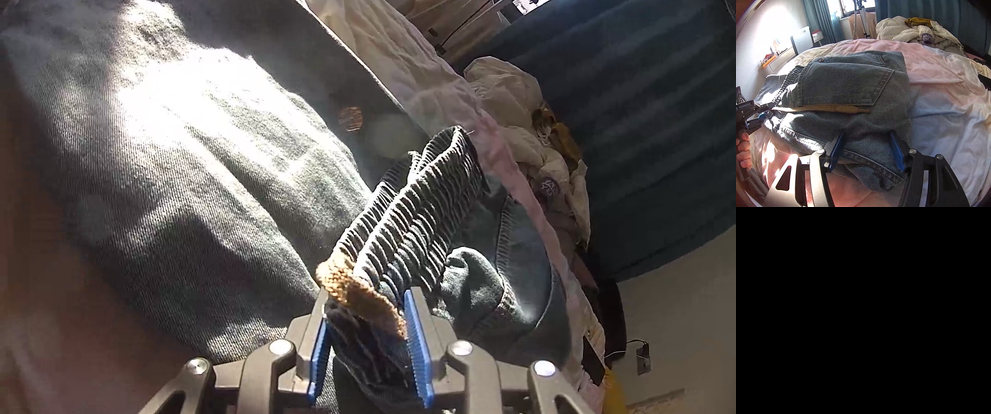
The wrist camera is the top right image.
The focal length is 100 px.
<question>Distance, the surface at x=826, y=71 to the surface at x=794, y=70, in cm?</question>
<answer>16.8 centimeters</answer>
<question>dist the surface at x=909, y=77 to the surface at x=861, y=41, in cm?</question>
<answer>30.9 centimeters</answer>
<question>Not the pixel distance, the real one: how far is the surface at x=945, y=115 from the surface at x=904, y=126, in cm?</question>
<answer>10.5 centimeters</answer>
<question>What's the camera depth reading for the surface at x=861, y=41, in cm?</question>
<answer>37.1 centimeters</answer>
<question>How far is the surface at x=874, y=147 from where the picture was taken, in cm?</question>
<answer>10.2 centimeters</answer>
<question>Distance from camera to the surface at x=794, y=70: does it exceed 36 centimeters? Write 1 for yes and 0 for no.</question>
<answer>0</answer>
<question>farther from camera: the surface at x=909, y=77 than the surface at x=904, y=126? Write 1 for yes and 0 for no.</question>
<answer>1</answer>
